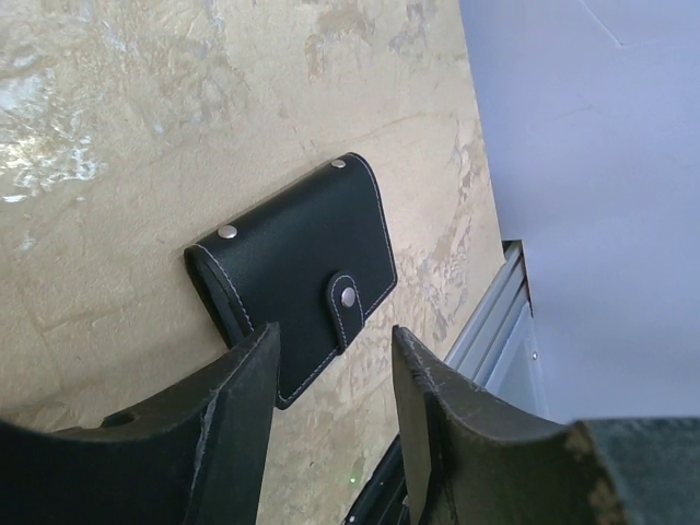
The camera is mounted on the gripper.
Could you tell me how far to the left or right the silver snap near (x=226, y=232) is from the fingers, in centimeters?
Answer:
4.0 cm to the left
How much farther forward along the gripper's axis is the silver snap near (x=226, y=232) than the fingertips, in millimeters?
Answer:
about 35 mm
